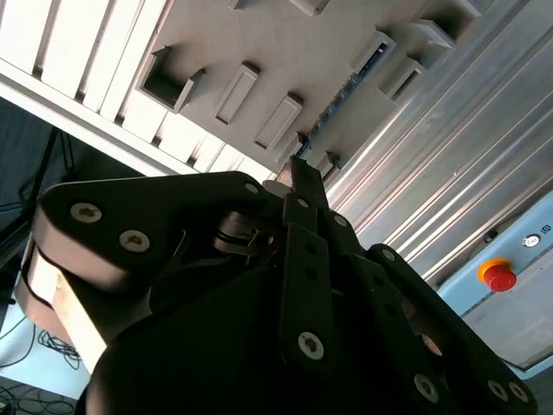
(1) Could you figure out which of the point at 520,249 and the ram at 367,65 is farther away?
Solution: the point at 520,249
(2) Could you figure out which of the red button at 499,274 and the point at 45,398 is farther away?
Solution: the point at 45,398
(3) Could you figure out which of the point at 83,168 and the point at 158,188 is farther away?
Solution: the point at 83,168
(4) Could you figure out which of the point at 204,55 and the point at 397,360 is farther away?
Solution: the point at 204,55
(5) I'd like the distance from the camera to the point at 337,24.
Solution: 11.1 inches
